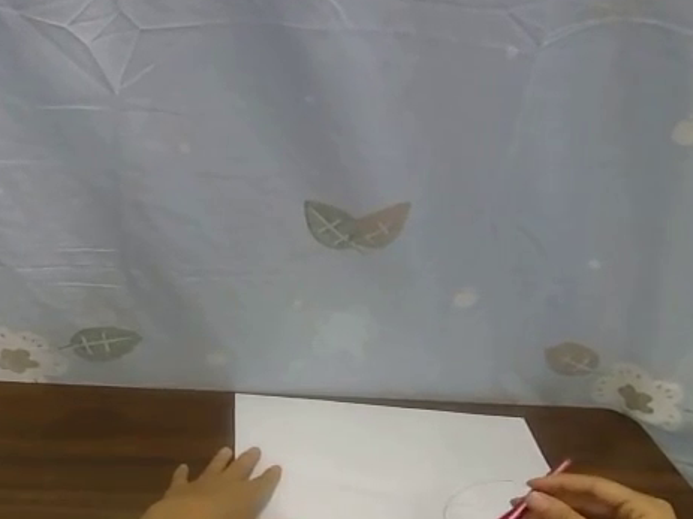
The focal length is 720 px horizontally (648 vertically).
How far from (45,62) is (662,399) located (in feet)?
2.161

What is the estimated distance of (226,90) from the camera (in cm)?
52.4

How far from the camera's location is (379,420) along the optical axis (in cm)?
75.6

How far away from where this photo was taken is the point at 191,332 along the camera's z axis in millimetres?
665

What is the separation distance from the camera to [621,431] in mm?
816

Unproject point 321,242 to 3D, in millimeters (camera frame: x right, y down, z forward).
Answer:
(-24, -15, 624)

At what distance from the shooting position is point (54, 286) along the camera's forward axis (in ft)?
1.959

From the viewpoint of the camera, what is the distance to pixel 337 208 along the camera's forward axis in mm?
606

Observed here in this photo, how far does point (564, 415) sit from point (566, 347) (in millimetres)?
103

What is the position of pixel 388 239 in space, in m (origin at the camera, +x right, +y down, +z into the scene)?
(0.031, -0.018, 0.625)

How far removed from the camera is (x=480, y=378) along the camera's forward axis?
2.547 feet

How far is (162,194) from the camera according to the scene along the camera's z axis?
562mm

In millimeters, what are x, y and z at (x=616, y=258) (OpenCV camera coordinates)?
(224, 2, 690)

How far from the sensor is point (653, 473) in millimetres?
754
